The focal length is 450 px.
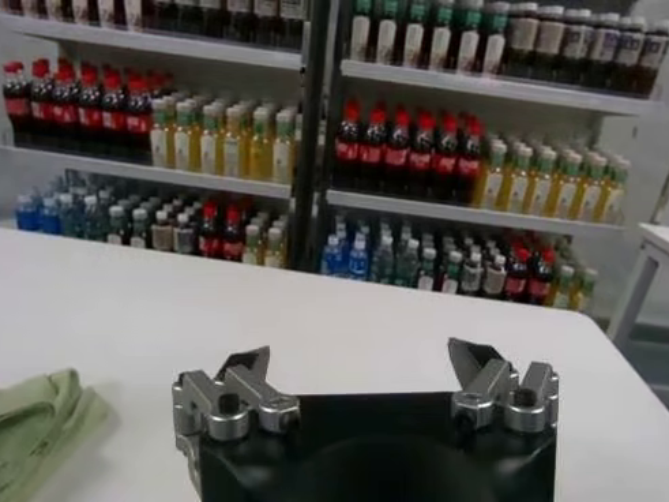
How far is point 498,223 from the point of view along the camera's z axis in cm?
131.6

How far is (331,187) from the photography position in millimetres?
1338

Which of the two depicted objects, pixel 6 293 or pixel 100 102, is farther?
pixel 100 102

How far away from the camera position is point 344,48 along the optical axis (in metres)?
1.226

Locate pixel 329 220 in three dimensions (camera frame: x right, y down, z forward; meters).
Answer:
(-0.018, -0.105, 1.566)

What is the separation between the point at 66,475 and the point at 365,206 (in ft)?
3.588

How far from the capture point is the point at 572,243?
1617 millimetres

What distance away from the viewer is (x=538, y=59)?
1222 mm

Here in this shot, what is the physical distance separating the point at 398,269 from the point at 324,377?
982 millimetres

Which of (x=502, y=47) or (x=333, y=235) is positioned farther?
(x=333, y=235)

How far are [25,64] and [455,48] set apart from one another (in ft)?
4.642

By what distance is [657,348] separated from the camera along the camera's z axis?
2150 millimetres

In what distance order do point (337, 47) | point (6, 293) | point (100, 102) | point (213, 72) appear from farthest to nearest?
point (213, 72), point (100, 102), point (337, 47), point (6, 293)

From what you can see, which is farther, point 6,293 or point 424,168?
point 424,168

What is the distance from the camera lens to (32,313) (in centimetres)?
49.5

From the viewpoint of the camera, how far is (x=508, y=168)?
1.302 m

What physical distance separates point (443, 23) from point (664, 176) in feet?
2.471

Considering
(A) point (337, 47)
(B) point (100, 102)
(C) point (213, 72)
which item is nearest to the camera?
(A) point (337, 47)

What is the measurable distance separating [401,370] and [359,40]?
104.1 cm

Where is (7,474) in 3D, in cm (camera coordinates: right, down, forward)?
(-22.7, 15.5, 31.8)

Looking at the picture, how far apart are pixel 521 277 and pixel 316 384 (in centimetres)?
111.0

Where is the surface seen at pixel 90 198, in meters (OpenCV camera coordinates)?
(-0.772, -0.166, 1.454)

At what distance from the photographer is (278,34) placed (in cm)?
127.5
